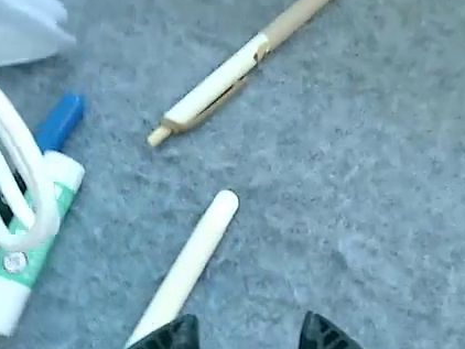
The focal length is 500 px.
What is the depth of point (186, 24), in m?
0.260
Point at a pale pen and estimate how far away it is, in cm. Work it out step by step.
Pixel: (185, 264)
Edges: (172, 265), (197, 280)
Span in the image = sqrt((197 - 172)^2 + (280 - 265)^2) = 29 px
Actual span ≈ 1.3 cm
Depth = focal length * actual span / span in the image = 500 * 1.3 / 29 = 22.4 cm
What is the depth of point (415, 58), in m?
0.243
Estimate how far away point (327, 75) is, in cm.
24.4
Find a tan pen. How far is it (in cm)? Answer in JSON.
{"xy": [249, 53], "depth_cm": 24.4}
